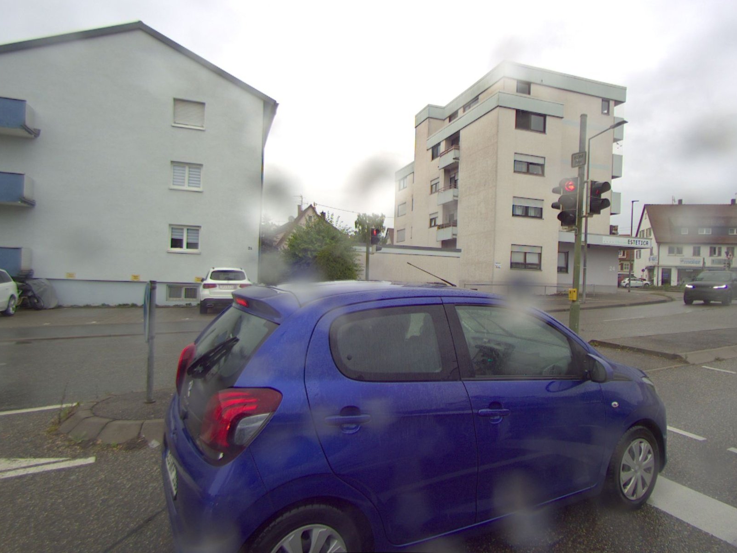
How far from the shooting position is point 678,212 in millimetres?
68886

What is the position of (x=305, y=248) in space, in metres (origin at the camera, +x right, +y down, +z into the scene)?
(-2.41, -1.03, 17.56)

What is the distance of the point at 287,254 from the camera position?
18532 millimetres

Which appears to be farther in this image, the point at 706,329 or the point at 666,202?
the point at 666,202

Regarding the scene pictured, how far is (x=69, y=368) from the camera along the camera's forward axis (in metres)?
18.6

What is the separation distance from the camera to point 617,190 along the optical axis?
113 ft

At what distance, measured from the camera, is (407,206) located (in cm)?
4799

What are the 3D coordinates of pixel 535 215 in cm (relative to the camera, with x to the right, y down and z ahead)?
(1124, -394, 3003)

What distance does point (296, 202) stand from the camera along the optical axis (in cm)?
6887

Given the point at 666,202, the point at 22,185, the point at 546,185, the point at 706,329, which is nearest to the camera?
the point at 706,329

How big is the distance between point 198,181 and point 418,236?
2314 cm

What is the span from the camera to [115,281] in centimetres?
1928

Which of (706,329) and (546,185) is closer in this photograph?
(706,329)

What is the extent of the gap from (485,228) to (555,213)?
22.7 meters

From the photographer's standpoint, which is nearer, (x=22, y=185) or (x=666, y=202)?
(x=22, y=185)

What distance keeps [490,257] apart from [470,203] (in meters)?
4.60

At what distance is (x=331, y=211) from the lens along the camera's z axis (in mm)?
19066

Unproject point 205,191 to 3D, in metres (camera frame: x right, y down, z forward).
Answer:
(-7.16, -3.59, 20.27)

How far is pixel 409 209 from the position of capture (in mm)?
47413

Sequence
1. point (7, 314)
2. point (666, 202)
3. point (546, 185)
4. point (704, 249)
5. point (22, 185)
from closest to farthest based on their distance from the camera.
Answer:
point (7, 314)
point (22, 185)
point (546, 185)
point (704, 249)
point (666, 202)

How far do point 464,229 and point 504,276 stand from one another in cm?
481

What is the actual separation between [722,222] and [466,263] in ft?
185

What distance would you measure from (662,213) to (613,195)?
146 feet
